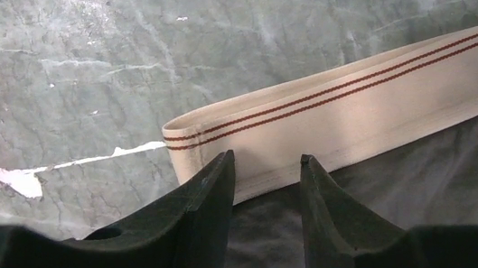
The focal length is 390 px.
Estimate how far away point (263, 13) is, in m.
0.157
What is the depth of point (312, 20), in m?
0.159
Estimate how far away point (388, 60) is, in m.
0.162
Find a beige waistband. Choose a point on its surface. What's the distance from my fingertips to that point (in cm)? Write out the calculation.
Where the fingertips would meet: pixel (264, 162), depth ≈ 14.9 cm
Beige waistband: pixel (343, 115), depth ≈ 16.0 cm
Forward = object depth - fingertip depth = 16.0 - 14.9 = 1.1 cm
Right of the fingertips ≈ 3.2 cm
Down from the fingertips ≈ -1.8 cm
Distance = √(forward² + right² + down²) = √(1.1² + 3.2² + (-1.8)²) = 3.8 cm
